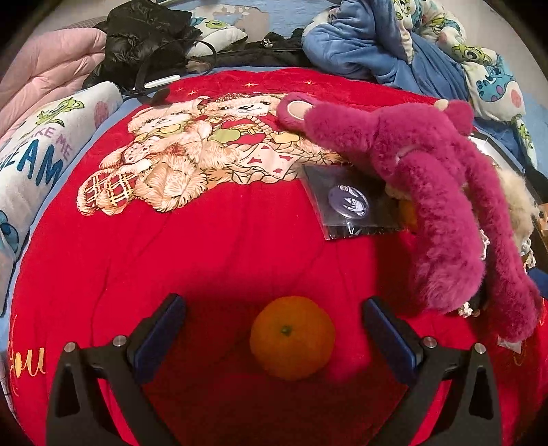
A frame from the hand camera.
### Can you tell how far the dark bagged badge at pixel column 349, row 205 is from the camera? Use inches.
around 5 inches

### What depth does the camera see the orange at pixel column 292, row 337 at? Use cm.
around 7 centimetres

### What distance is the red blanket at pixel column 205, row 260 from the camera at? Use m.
around 0.12 metres

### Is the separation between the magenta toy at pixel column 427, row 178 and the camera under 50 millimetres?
no

